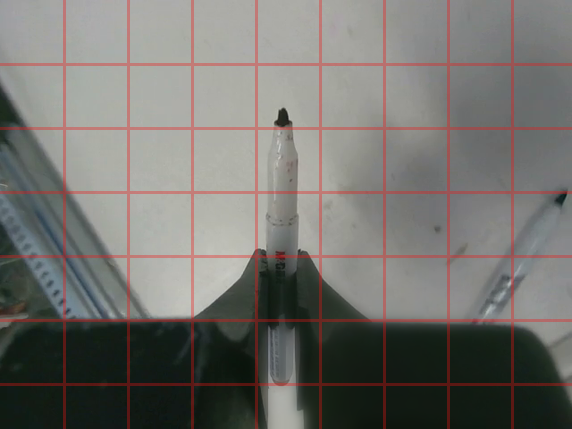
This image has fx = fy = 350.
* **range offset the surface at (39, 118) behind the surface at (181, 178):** 5 centimetres
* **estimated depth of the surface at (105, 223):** 29 centimetres
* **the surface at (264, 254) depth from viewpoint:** 14 centimetres
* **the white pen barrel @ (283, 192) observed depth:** 10 centimetres
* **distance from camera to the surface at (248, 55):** 20 centimetres
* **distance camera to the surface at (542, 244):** 16 centimetres
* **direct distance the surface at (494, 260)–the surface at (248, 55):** 17 centimetres
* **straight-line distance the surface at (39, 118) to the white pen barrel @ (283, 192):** 30 centimetres
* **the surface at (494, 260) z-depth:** 17 centimetres
